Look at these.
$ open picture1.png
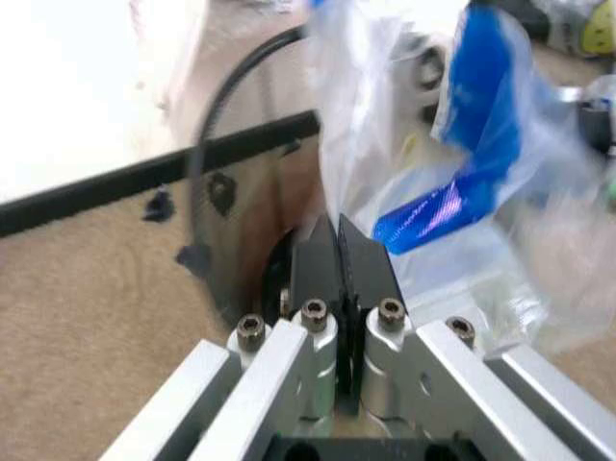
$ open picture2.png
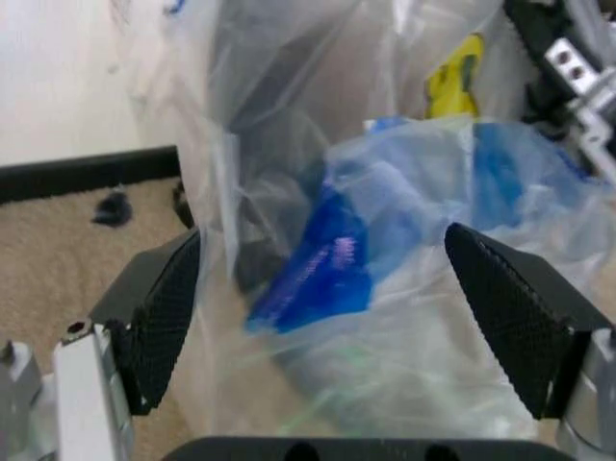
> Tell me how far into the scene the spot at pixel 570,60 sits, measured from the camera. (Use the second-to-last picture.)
0.828 m
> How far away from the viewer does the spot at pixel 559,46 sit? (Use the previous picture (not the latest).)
0.846 m
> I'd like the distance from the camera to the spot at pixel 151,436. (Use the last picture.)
0.370 m
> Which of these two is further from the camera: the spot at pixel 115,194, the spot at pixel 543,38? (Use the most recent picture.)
The spot at pixel 115,194
